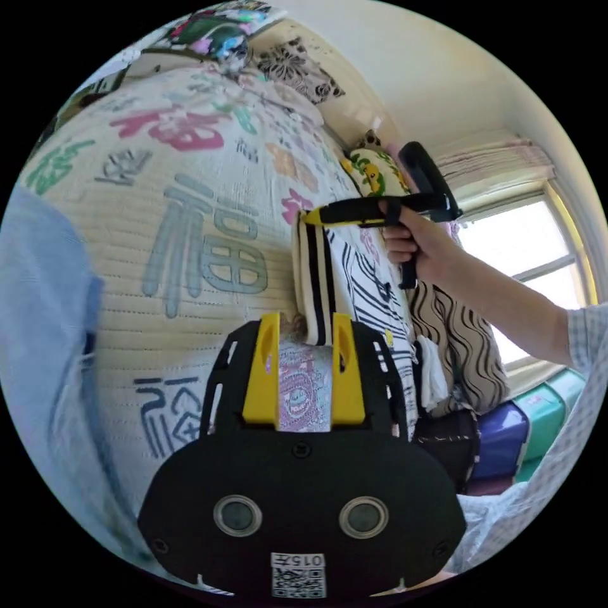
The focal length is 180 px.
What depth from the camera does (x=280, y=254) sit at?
221 millimetres

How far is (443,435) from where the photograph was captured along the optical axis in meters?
0.606

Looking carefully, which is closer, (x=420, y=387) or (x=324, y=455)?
(x=324, y=455)

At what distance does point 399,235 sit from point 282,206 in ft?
0.600

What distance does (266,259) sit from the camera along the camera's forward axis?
199 millimetres

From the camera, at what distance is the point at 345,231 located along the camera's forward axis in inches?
16.59

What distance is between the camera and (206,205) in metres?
0.148

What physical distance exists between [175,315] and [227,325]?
4.5cm

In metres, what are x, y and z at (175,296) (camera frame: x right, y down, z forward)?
(-0.099, -0.011, 0.111)

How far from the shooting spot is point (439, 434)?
62.8 centimetres

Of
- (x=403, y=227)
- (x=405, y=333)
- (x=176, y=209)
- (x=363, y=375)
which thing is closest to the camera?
(x=363, y=375)

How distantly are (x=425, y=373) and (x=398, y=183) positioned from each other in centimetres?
101.8

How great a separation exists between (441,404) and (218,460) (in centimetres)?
124.8

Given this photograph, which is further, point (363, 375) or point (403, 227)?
point (403, 227)

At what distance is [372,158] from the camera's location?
804 millimetres

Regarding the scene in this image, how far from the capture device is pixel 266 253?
0.202m

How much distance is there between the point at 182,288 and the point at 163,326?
0.110 ft

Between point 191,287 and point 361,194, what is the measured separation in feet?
3.292

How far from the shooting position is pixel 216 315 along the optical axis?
5.36 inches

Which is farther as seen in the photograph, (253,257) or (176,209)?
(253,257)

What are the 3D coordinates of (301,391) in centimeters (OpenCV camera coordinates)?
(-0.8, 9.1, 18.7)

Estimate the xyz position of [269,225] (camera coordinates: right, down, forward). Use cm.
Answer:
(-5.1, -11.4, 21.9)

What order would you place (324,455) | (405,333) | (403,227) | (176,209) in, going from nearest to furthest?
(324,455) < (176,209) < (403,227) < (405,333)
